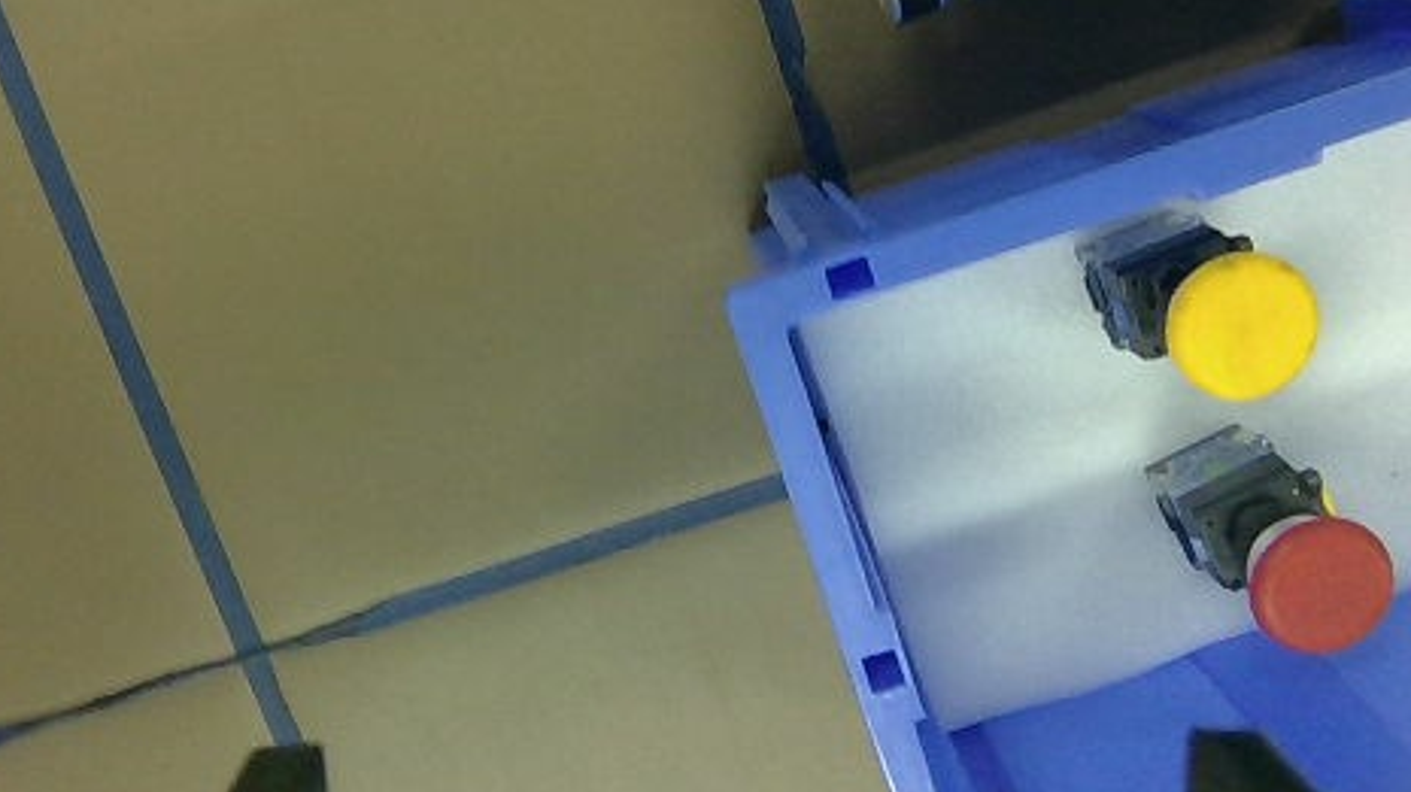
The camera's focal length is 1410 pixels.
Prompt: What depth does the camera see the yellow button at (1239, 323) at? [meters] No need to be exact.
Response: 0.36 meters

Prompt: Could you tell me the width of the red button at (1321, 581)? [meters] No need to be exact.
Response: 0.04 meters

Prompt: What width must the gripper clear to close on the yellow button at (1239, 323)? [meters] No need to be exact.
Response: 0.04 meters

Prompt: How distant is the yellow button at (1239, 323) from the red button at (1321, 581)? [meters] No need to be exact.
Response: 0.08 meters

